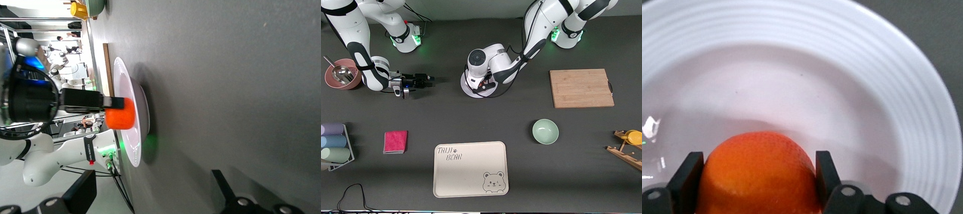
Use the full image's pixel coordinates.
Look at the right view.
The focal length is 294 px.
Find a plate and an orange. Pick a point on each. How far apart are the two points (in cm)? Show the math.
Plate: pixel (761, 33), depth ≈ 14.8 cm
Orange: pixel (753, 184), depth ≈ 12.7 cm
Offset in the image plane ≈ 6.8 cm
Depth offset = 14.8 − 12.7 = 2.1 cm
Total distance = √(offset in the image plane² + depth offset²) = √(6.8² + 2.1²) = 7.1 cm
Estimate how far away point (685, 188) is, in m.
0.126
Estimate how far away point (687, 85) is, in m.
0.167
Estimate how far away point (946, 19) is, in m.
0.164
